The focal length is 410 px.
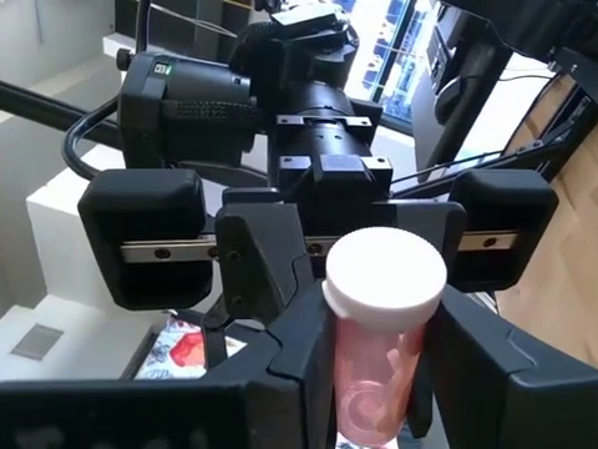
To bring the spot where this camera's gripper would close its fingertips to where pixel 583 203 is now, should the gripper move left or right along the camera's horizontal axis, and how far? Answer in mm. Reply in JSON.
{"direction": "right", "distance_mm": 322}

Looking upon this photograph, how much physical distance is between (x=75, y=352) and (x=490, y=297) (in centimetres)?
332.5

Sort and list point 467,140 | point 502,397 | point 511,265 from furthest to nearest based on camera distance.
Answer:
point 467,140 > point 511,265 > point 502,397

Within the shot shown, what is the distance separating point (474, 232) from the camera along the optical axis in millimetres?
160

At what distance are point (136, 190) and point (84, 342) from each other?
355.1 centimetres

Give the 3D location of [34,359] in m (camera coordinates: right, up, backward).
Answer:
(-1.898, -0.977, -3.118)

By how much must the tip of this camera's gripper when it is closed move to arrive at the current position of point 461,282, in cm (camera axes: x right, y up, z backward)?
(4.8, -0.6, -6.1)

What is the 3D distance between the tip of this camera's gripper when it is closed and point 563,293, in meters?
0.44

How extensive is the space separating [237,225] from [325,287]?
0.06 m

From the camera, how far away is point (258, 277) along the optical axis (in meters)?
0.13

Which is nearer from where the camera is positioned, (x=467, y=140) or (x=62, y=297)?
(x=467, y=140)

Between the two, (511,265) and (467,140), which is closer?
(511,265)

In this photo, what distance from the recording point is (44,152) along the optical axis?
2987mm

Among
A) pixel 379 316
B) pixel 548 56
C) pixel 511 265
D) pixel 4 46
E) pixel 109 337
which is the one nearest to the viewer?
pixel 379 316

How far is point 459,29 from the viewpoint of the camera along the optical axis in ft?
2.99

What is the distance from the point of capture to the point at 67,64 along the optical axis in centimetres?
307.6

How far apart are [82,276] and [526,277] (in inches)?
130.59

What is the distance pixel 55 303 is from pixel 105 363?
2.273ft

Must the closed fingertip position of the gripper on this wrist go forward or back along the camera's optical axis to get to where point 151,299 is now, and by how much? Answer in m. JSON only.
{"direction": "forward", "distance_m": 0.062}

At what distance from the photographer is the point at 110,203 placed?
0.475 ft

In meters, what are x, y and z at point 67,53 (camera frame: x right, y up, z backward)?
(-1.629, 1.219, -3.046)

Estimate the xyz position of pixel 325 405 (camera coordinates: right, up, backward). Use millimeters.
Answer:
(6, -38, -83)

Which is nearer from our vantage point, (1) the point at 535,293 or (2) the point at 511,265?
(2) the point at 511,265

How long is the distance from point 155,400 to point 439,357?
0.07 meters

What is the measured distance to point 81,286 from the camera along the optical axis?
327.9cm

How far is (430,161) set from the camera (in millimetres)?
952

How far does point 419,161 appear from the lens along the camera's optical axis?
3.392 feet
